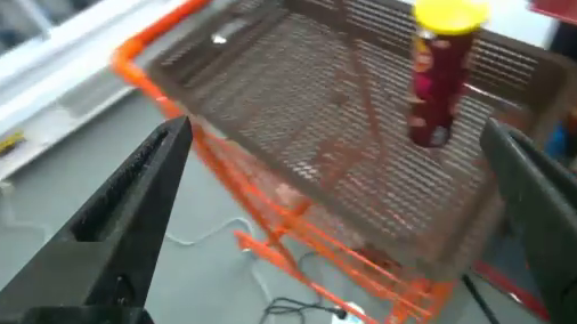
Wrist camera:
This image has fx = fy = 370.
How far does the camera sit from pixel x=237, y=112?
~60cm
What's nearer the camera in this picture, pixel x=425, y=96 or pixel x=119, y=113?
pixel x=425, y=96
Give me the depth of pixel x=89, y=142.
~161cm
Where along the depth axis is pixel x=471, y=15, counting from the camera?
~34cm
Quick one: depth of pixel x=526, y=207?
~10cm
